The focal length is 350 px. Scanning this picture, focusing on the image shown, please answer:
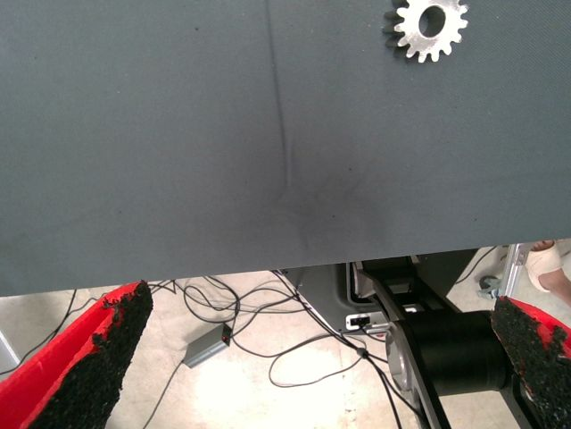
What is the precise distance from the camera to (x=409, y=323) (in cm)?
55.9

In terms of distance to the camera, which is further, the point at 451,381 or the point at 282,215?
the point at 451,381

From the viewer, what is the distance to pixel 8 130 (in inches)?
8.91

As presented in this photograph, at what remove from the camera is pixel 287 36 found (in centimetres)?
20.9

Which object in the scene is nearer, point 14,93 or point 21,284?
point 14,93

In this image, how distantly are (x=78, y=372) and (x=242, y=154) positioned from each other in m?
0.19

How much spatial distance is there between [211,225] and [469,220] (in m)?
0.20

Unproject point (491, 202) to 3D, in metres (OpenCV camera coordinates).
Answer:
(0.154, -0.012, 0.266)

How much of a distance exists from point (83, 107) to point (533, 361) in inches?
10.22

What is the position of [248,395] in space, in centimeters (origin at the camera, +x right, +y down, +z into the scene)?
(-20.0, 82.2, 159.9)

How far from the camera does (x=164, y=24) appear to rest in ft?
0.67

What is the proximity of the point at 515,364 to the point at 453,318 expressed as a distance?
52.6cm

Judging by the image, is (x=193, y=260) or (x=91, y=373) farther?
(x=193, y=260)

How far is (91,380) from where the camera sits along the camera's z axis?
0.07m

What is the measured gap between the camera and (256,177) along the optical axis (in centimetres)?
24.7

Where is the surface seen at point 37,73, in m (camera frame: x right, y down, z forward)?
(-0.157, -0.089, 0.212)

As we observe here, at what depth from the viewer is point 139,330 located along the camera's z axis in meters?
0.09

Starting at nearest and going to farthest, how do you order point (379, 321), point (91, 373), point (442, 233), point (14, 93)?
point (91, 373)
point (14, 93)
point (442, 233)
point (379, 321)

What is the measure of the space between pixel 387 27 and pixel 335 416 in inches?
72.41

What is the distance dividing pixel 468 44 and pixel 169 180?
0.712 ft

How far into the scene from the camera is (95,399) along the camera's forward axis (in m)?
0.07

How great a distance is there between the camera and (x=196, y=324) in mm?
1415

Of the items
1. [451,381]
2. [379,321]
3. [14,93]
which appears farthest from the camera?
[379,321]
